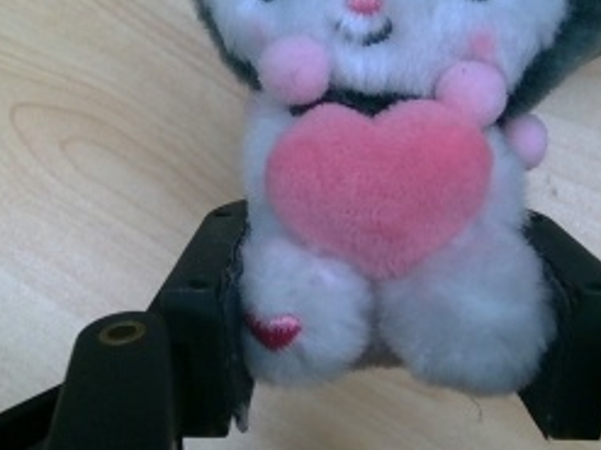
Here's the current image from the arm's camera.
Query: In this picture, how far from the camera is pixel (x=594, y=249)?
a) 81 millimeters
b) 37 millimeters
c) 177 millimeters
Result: c
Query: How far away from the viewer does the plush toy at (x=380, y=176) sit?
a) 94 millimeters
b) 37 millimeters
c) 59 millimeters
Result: c
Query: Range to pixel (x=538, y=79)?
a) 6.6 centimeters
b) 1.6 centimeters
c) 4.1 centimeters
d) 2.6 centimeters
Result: a
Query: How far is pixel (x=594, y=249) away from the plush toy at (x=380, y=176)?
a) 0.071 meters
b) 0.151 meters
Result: b
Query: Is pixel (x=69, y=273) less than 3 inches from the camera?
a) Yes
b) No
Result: b
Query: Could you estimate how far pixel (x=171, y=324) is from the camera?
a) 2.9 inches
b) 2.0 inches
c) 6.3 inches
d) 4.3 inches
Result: a
